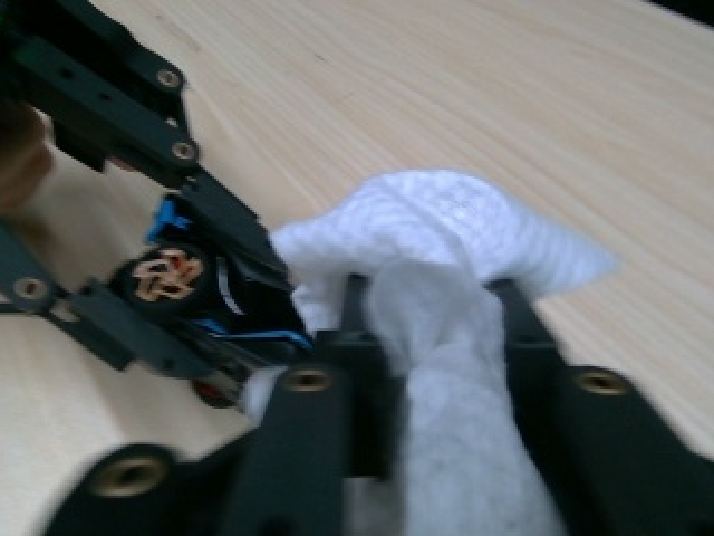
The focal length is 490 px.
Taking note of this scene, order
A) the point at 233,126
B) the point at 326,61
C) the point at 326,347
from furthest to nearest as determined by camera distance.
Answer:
1. the point at 326,61
2. the point at 233,126
3. the point at 326,347

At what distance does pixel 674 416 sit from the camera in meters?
0.169

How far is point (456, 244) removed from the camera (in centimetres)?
9.3

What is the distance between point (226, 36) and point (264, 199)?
15.9cm

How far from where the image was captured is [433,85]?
0.966ft

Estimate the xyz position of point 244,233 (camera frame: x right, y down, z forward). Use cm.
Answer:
(-3.2, -1.0, 13.9)

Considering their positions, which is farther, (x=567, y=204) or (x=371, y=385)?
(x=567, y=204)

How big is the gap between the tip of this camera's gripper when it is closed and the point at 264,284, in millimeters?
41

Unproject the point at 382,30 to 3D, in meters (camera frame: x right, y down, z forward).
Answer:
(0.018, -0.165, 0.335)

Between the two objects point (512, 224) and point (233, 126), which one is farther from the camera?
point (233, 126)

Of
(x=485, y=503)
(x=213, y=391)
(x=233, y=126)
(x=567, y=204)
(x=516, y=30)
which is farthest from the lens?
(x=516, y=30)

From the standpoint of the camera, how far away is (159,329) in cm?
12.7

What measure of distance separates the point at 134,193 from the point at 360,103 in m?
0.132

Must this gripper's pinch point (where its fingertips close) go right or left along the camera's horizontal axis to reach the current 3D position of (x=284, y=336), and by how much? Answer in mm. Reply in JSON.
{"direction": "left", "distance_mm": 31}

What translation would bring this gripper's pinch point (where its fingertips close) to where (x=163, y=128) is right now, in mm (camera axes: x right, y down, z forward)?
(-68, -46, 26)

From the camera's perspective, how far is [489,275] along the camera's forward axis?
0.095m

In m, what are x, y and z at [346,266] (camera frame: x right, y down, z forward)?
(-0.002, 0.000, 0.100)

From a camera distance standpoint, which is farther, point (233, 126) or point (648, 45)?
point (648, 45)

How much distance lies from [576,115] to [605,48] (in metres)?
0.090

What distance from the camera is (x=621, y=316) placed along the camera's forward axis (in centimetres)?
19.5

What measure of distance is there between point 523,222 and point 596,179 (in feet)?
0.573

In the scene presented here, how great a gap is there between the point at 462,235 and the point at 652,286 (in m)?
0.154

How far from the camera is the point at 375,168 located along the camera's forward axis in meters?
0.248

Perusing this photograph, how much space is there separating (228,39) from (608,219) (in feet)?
0.857

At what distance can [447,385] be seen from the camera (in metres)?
0.073

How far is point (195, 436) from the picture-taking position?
0.166 m

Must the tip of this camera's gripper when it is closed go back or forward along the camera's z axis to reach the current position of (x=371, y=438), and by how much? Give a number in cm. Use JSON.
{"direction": "back", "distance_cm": 3.6}
